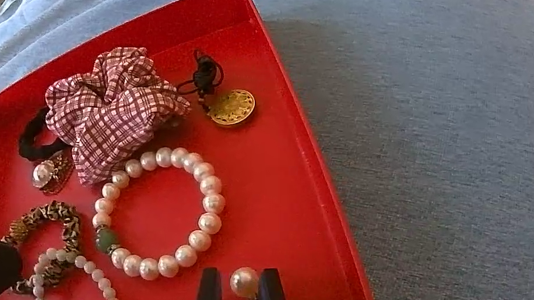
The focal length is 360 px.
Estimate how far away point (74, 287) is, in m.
0.162
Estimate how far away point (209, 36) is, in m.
0.233
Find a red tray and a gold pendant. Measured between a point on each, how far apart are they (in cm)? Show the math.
Red tray: at (282, 219), depth ≈ 15.1 cm
Gold pendant: at (230, 108), depth ≈ 18.7 cm
Offset in the image plane ≈ 6.0 cm
Depth offset = 18.7 - 15.1 = 3.6 cm
Total distance = √(offset in the image plane² + depth offset²) = √(6.0² + 3.6²) = 7.0 cm
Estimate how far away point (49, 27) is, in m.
0.336
